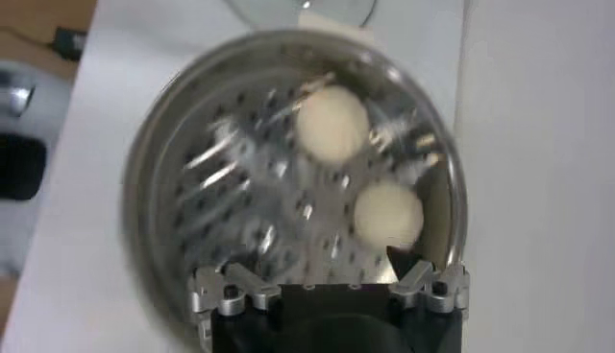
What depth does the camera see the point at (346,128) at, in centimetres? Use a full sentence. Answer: The depth of the point at (346,128) is 30.9 cm.
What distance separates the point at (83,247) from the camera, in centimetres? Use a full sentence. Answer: Measured from the camera, the point at (83,247) is 40.3 cm away.
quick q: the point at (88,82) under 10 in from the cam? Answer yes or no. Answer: no
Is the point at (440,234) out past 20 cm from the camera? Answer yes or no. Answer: yes
